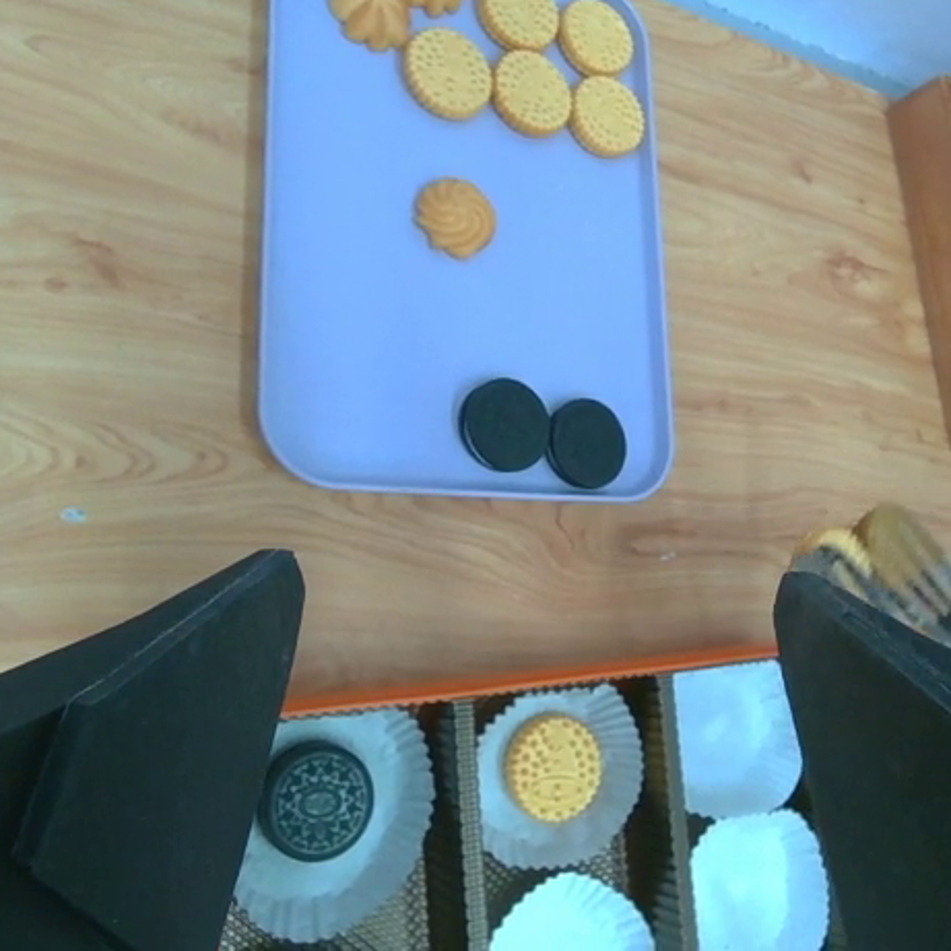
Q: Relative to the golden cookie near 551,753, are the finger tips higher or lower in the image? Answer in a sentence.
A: In the image, the finger tips appear higher than the golden cookie near 551,753.
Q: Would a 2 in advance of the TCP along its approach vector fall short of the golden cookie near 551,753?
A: yes
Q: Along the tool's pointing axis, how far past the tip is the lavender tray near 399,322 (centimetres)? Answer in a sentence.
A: Along where the gripper points, the separation between its tips and the lavender tray near 399,322 is 24.5 cm.
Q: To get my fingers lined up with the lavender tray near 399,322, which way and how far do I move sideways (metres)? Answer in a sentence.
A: Taken left-right from the claw, the lavender tray near 399,322 is located 0.069 m left.
